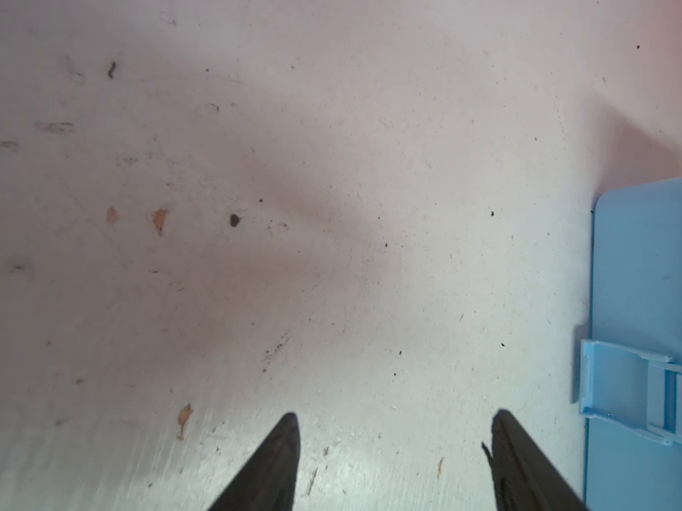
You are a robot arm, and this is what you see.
* **farther target (point <619, 501>, point <8, 251>):** Point <619, 501>.
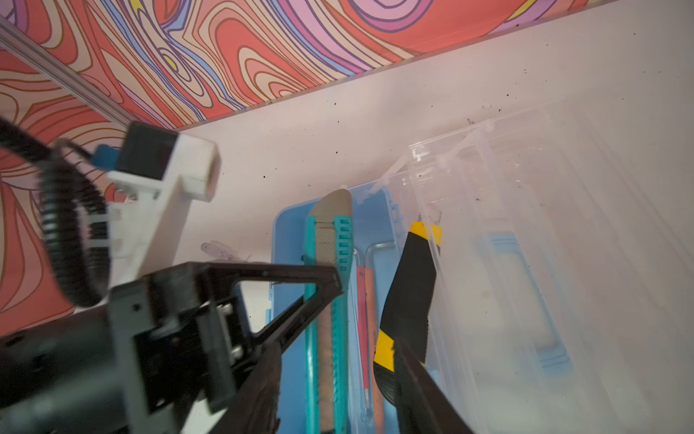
* **farther target (point <383, 381>, point <482, 117>):** Point <482, 117>.
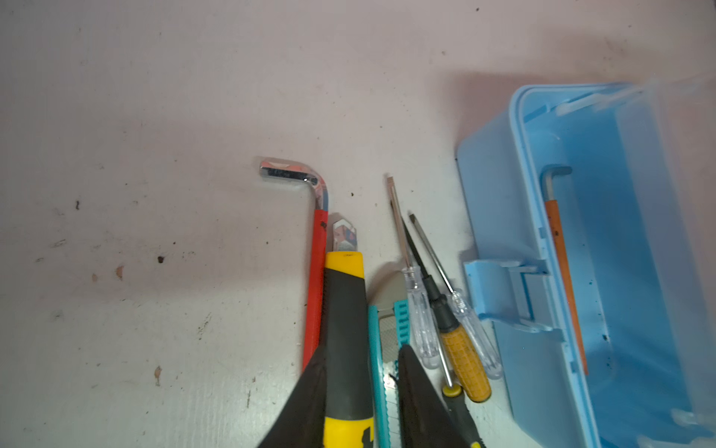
* **farther target (point <385, 434>, point <86, 345>):** Point <385, 434>.
